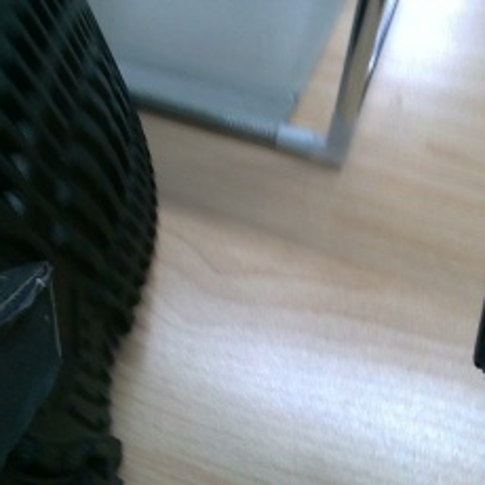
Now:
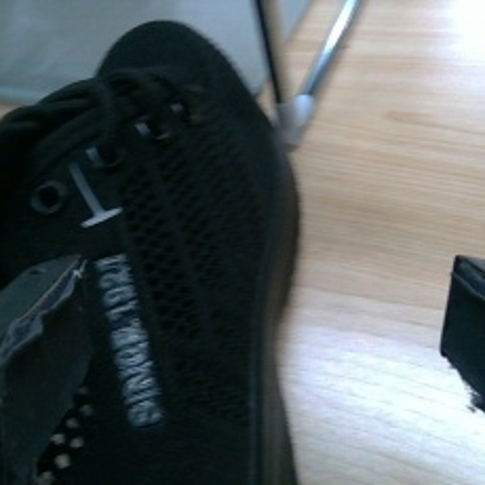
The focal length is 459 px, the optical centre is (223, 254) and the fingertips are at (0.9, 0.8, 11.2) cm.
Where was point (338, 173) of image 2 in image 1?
[384, 200]
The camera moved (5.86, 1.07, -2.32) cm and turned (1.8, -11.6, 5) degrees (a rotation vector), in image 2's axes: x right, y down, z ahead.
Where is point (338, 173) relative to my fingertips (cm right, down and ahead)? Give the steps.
Match in image 1: (384, 200)
Lens distortion: small
Corrected for the turn = (384, 200) rotated by (-1.8, 11.6, -5) degrees = (492, 191)
Shift in x = 492 - 338 = 154 px
Pixels from centre = 492 - 223 = 269 px
Depth = (focal length · move right - pixels from centre · move ahead) / shift = (459 · 5.86 - 269 · (-2.32)) / 154 = (2689.74 - (-624.08)) / 154 = 3313.82 / 154 = 21.5 cm
Right of the camera = (x - centre x) · depth / focal length = (338 - 223) · 21.5 / 459 = 5.4 cm
Down from the camera = (y - centre y) · depth / focal length = (173 - 254) · 21.5 / 459 = -3.8 cm
From the fingertips = (right, down, depth) - fingertips = (5.4, -3.8, 21.5) - (0.9, 0.8, 11.2) = (4.5, -4.6, 10.3) cm
Between the fingers? no
